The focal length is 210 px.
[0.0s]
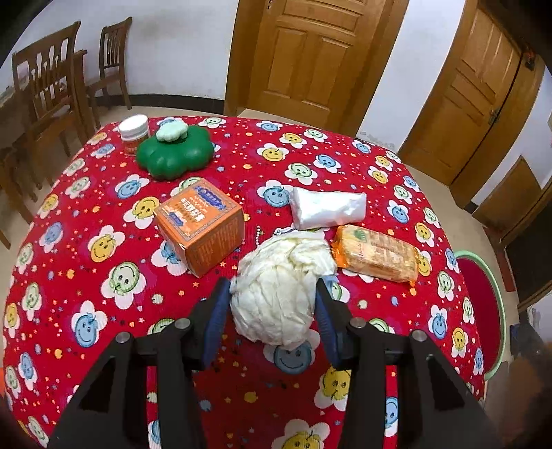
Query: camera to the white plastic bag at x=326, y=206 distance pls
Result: I'd estimate 18.3 cm.
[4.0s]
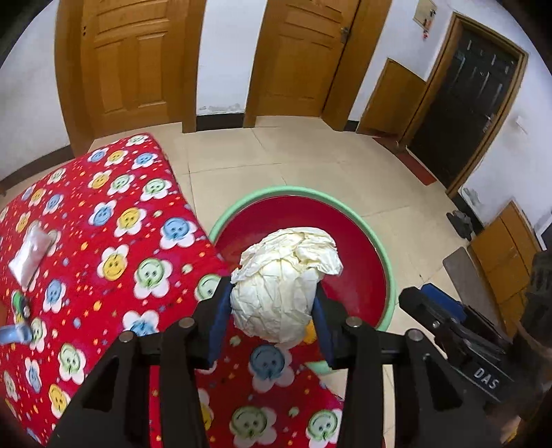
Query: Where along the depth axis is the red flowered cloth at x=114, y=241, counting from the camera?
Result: It's about 16.8 cm away.
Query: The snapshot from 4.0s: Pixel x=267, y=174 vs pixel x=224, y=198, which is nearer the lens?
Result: Pixel x=224, y=198 sits closer.
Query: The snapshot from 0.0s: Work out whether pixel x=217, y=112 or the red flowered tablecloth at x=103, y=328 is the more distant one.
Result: The farther one is pixel x=217, y=112.
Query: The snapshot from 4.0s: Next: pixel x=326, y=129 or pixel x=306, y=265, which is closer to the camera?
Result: Pretty sure it's pixel x=306, y=265.
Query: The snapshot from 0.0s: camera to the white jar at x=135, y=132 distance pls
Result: It's roughly 19.6 cm from the lens.
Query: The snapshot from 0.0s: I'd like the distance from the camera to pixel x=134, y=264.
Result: Maybe 14.2 cm.
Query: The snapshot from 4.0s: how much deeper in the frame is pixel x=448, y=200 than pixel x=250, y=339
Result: Pixel x=448, y=200 is 145.6 cm farther back.
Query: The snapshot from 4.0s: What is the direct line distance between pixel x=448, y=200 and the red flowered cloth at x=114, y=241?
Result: About 242.5 cm, straight-line.
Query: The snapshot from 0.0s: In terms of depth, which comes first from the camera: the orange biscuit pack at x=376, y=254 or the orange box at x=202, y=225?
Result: Closer: the orange box
